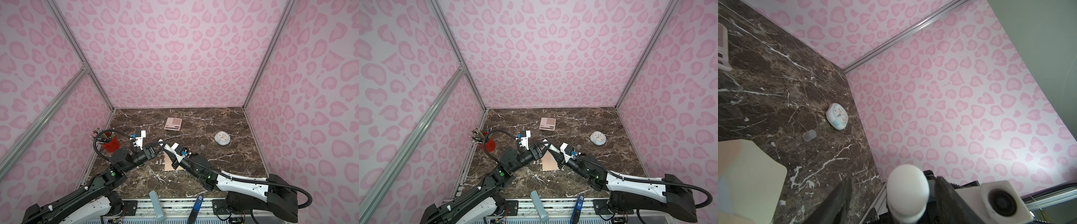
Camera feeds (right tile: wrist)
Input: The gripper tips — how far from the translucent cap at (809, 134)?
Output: 0.362 metres
